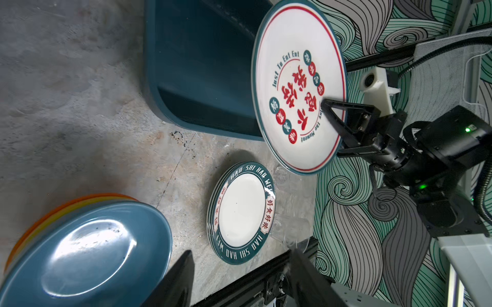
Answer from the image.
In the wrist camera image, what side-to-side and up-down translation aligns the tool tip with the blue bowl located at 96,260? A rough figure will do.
14 cm to the left and 7 cm down
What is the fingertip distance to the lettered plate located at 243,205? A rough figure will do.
30 cm
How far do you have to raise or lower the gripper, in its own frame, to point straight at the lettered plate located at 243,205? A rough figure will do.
18 cm down
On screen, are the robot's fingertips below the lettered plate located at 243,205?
yes
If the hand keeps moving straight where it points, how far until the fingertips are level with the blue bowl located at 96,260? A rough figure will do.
5 cm
